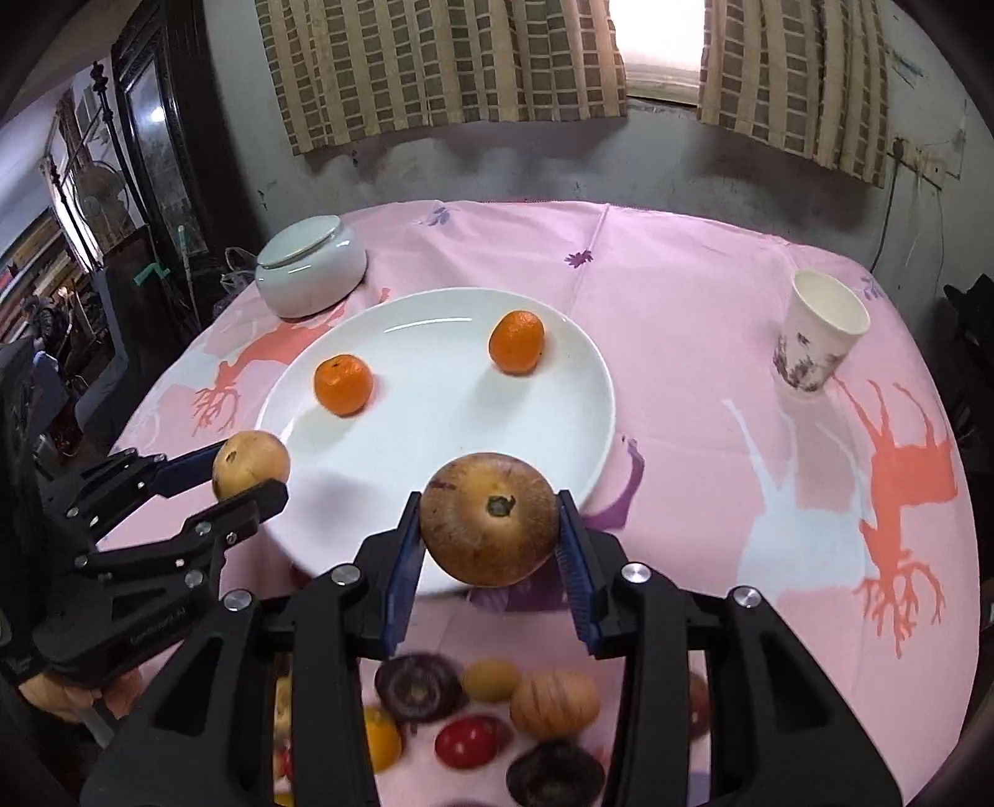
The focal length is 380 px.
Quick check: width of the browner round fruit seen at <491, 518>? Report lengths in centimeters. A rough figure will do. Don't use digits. Four centimetres
